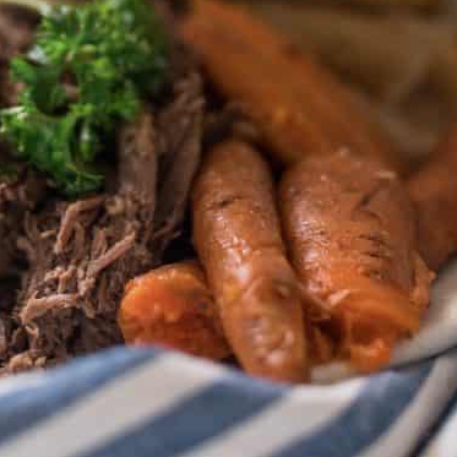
the glazed carrot located at (249, 262) distance from viewpoint: 50.3 centimetres
width of the glazed carrot located at (249, 262): 2.0 centimetres
camera depth of the parsley sprig: 53.8 centimetres
